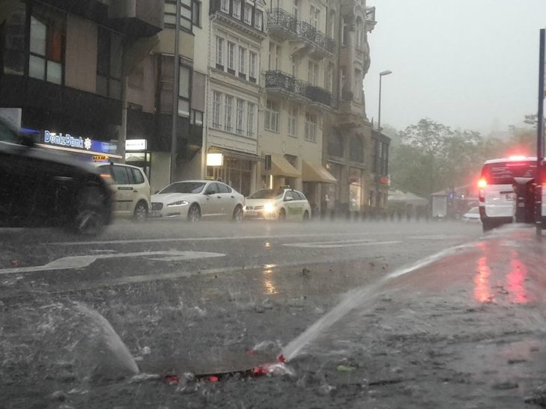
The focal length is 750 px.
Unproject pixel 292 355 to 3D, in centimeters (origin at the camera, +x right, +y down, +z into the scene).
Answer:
(8, 65, 325)

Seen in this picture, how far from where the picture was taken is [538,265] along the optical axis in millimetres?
7285

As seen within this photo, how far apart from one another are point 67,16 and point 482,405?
2437cm

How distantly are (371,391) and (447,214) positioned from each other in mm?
51143

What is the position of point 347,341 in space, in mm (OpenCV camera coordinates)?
(344, 635, 3493)

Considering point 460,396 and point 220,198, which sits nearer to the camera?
point 460,396

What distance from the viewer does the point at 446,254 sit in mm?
8509

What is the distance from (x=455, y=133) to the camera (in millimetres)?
61706

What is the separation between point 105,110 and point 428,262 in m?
21.5

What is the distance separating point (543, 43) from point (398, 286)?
8770 mm

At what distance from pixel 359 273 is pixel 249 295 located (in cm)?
205

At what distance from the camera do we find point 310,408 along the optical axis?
2505 mm

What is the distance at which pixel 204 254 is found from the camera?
28.3 feet

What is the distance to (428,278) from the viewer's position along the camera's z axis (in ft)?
18.8

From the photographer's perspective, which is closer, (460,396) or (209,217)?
(460,396)

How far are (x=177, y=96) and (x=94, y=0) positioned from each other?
7961mm

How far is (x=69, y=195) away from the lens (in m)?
9.76

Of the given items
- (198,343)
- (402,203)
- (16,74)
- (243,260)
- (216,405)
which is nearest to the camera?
(216,405)

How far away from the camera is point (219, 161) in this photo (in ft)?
111

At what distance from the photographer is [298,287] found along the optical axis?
5846mm

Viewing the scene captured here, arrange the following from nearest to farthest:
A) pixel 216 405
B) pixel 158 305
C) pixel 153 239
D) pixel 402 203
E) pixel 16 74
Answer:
pixel 216 405
pixel 158 305
pixel 153 239
pixel 16 74
pixel 402 203

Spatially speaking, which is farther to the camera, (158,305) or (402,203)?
(402,203)

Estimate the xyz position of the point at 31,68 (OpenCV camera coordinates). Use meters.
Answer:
(-7.43, -4.19, 23.23)
